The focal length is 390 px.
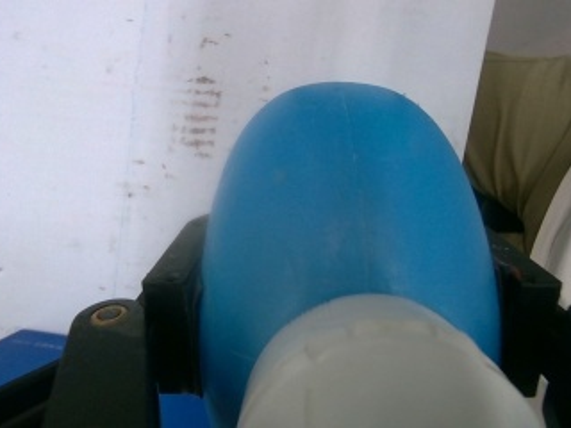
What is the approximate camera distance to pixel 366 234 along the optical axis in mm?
74

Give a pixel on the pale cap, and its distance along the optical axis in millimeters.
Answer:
(380, 375), 53 millimeters

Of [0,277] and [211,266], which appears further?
[0,277]

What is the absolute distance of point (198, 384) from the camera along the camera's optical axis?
79mm

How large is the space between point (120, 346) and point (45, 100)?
1.223 ft

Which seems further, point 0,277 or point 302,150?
point 0,277

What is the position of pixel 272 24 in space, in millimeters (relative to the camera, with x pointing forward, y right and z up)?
(340, -12, 167)

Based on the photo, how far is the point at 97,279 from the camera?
0.37 m

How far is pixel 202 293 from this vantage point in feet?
0.27

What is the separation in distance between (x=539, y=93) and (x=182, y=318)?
19.08 inches

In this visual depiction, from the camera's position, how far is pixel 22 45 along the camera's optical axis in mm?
354

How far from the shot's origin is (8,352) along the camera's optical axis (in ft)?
1.10

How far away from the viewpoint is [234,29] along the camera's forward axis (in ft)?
1.12

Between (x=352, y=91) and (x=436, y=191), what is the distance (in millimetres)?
33

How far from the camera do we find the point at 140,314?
0.07 meters

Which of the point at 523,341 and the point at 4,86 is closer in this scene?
the point at 523,341

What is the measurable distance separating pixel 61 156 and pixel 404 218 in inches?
14.59

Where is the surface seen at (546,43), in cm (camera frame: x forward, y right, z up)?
(85.4, 59.0, 38.5)
